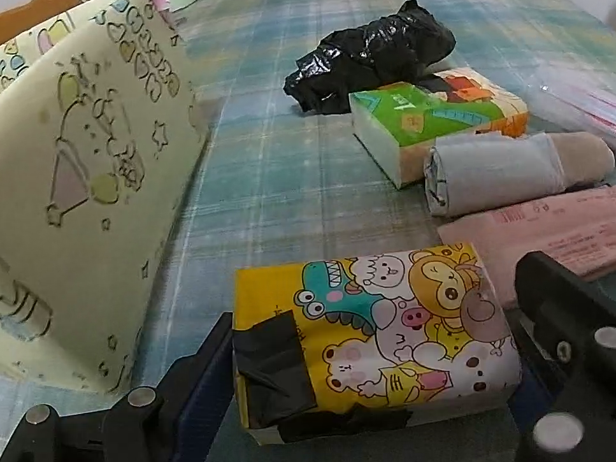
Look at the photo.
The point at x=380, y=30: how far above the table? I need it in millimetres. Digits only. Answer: 43
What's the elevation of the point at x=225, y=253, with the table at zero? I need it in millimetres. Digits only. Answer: 0
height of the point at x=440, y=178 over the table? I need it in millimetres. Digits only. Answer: 18
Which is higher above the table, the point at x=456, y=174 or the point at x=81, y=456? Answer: point at x=81, y=456
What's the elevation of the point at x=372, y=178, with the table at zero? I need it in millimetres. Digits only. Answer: 0
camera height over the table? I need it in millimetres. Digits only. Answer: 118
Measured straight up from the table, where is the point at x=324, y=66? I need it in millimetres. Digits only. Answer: 31
